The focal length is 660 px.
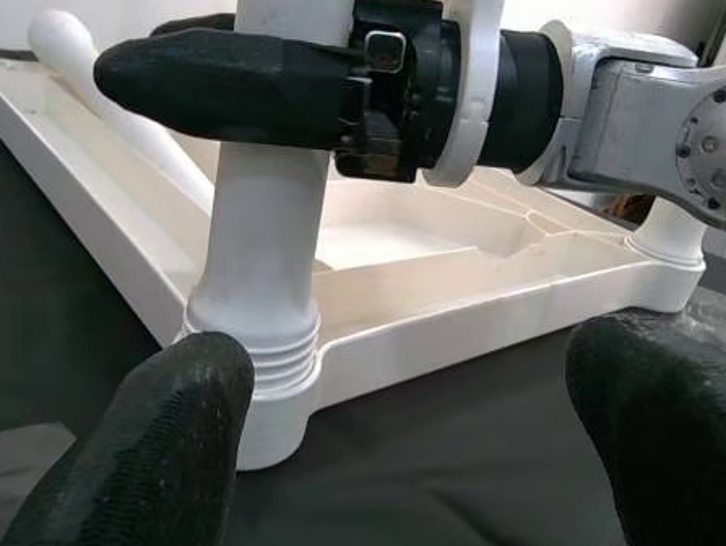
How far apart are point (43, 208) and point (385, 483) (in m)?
0.275

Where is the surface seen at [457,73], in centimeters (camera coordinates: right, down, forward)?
(2.9, -6.2, 20.6)

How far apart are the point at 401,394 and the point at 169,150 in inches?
8.85

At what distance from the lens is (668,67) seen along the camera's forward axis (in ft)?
0.722

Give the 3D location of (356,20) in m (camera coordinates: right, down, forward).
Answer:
(-0.002, -0.079, 0.207)

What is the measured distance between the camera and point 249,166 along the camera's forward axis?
213 mm

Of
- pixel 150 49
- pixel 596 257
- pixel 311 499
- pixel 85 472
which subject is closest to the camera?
pixel 85 472

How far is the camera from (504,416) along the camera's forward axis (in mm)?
314

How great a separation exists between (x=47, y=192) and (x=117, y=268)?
0.119 m

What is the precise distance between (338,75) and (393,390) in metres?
0.166

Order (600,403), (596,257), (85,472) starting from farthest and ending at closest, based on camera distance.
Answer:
(596,257) → (600,403) → (85,472)

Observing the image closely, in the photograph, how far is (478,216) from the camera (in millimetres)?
494

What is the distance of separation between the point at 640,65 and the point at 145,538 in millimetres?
213

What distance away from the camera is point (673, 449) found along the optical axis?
0.075m

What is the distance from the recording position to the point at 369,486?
25.4cm

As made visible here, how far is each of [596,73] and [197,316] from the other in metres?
0.162

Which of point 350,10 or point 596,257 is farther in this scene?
point 596,257

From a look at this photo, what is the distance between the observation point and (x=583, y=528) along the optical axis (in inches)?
10.13

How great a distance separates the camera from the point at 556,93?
0.219 m

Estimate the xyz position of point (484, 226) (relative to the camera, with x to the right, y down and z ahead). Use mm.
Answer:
(90, -34, 493)

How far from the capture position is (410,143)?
212 mm

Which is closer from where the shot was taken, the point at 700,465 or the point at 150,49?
the point at 700,465

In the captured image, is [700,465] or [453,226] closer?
[700,465]
